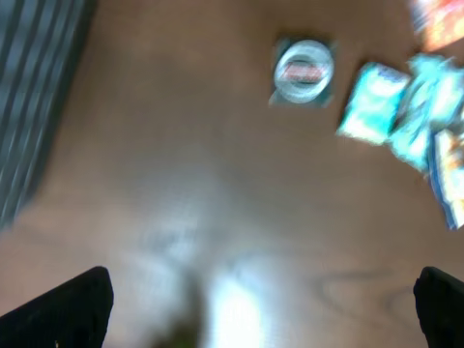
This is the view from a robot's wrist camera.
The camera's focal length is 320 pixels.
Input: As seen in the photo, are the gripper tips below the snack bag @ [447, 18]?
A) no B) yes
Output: B
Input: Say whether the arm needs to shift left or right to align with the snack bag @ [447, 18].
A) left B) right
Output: B
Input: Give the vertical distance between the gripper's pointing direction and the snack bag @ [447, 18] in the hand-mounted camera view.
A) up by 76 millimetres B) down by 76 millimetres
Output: A
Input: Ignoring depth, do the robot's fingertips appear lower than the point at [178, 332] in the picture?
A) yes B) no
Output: B
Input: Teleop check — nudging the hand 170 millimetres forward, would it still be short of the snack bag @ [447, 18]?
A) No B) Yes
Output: B
